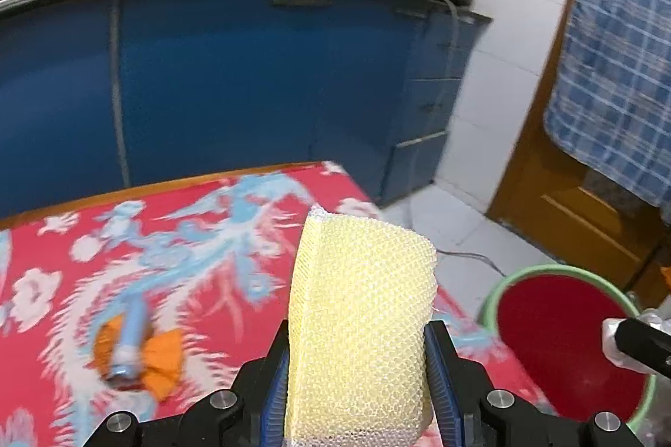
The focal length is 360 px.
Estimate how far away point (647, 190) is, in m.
0.928
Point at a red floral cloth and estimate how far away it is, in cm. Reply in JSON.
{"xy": [228, 296], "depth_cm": 27.7}
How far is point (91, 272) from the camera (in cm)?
25.8
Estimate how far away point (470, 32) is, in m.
1.151
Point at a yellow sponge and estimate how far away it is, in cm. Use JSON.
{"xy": [362, 296], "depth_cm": 11.5}
